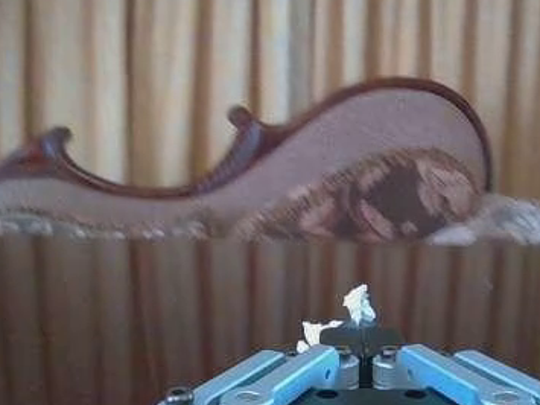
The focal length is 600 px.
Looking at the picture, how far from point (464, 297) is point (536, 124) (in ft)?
7.113

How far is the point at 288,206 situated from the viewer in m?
1.671

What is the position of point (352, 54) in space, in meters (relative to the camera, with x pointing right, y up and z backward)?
(0.332, 0.598, -2.372)

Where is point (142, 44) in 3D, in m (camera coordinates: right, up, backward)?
(-0.499, 0.623, -2.402)

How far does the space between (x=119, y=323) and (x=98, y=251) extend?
0.661ft

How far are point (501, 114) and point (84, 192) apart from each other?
1638mm

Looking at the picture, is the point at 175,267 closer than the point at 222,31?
Yes

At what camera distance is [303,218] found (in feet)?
5.376

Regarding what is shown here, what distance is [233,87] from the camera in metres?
2.388

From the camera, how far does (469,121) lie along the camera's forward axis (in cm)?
184.4

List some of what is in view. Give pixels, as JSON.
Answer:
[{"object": "small white scrap", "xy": [356, 309]}]

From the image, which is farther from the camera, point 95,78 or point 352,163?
point 95,78

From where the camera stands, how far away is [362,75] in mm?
2363

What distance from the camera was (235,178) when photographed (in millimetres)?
1907

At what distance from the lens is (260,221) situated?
166.0 centimetres

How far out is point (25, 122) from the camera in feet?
8.037

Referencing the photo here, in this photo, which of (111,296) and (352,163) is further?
(352,163)

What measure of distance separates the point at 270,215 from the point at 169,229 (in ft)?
0.979
